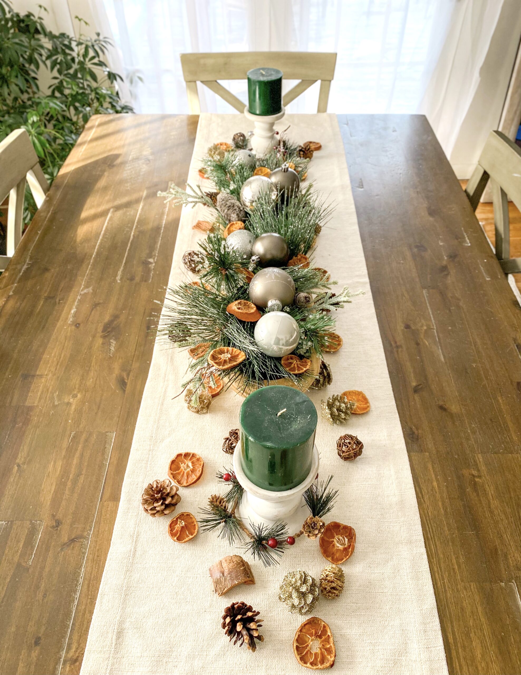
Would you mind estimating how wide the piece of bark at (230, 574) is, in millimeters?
Maybe 43 millimeters.
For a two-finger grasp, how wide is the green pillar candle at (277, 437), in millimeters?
Somewhere near 70 millimeters.
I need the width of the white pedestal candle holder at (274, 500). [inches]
Somewhere near 3.8 inches.
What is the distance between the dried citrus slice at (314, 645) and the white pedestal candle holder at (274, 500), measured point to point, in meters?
approx 0.154 meters
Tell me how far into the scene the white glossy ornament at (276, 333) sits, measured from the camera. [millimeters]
Looks like 838 millimeters.
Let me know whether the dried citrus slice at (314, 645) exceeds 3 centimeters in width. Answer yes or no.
Yes.
